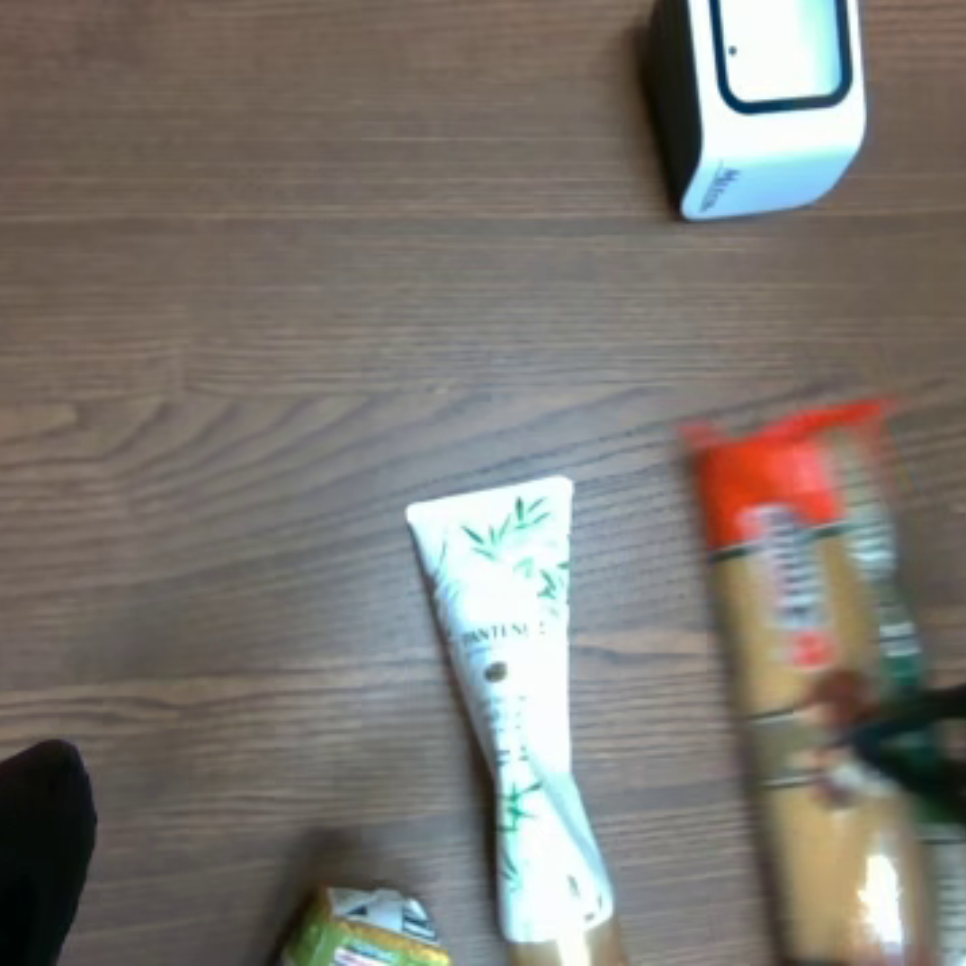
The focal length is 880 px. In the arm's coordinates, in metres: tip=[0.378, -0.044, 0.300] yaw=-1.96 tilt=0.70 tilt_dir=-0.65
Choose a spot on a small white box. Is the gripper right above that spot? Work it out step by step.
Small white box: pixel (751, 101)
Where the gripper would land: (387, 705)
Offset right in the image ≈ 0.154 m
Offset up in the image ≈ 0.280 m
Image right, in the arm's axes = (cos(yaw), sin(yaw)) = (cos(-1.96), sin(-1.96)) = (-0.379, -0.925)
Image up, in the arm's axes = (-sin(yaw), cos(yaw)) = (0.925, -0.379)
Move = offset right × image right + offset up × image up = 0.154 × (-0.379, -0.925) + 0.280 × (0.925, -0.379) = (0.201, -0.249) m
Goal = tip + move = (0.378, -0.044) + (0.201, -0.249) = (0.579, -0.293) m
Length of the move = √(0.201² + (-0.249)²) = 0.320 m
Lined up (within 0.02 m)? 0.320 ≥ 0.02, so no
